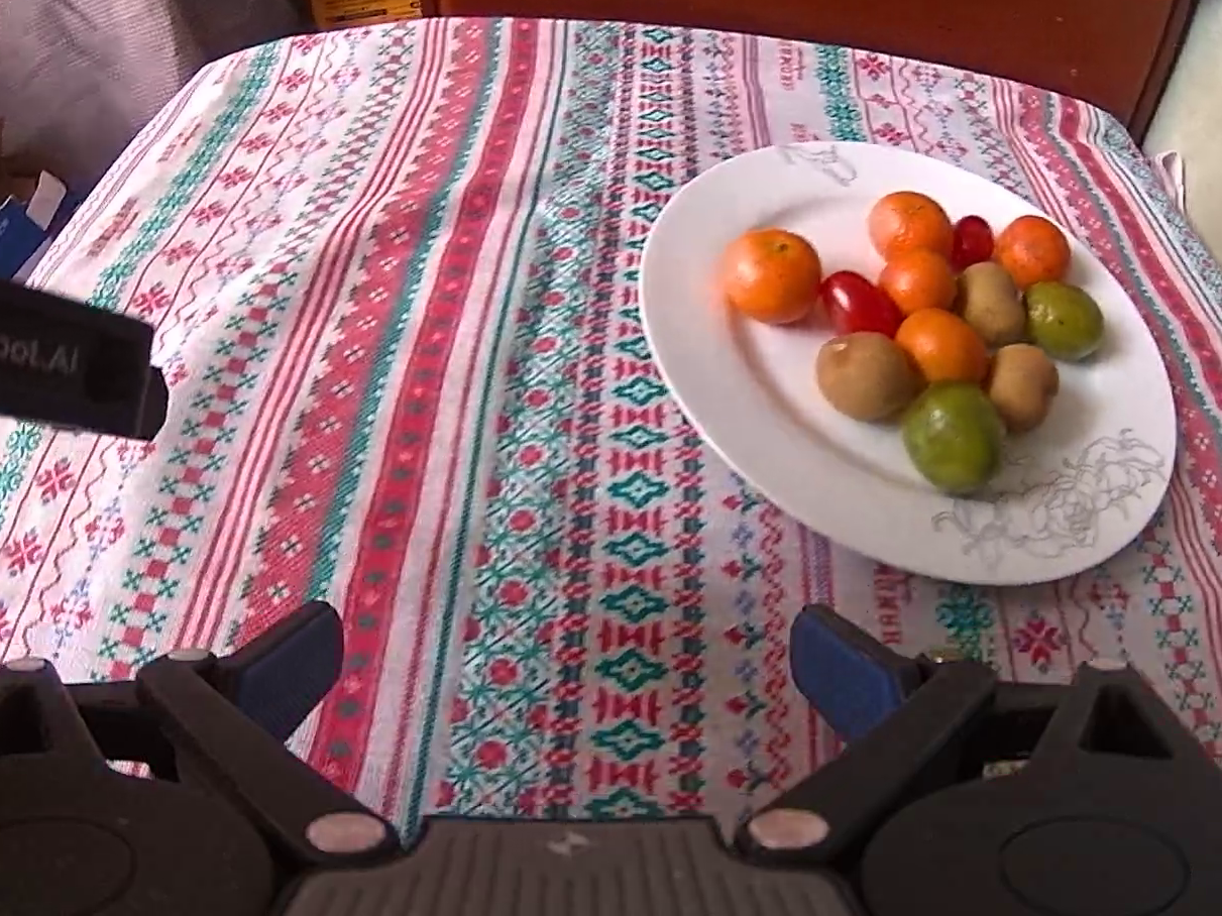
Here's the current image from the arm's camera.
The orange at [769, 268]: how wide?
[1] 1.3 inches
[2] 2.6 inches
[1]
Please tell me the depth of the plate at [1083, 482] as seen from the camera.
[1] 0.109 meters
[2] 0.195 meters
[2]
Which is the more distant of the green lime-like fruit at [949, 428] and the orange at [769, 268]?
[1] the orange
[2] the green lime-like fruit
[1]
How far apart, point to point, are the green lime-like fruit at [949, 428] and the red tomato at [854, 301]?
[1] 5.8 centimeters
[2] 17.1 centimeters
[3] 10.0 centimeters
[1]
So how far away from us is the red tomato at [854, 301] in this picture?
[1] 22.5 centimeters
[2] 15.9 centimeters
[1]
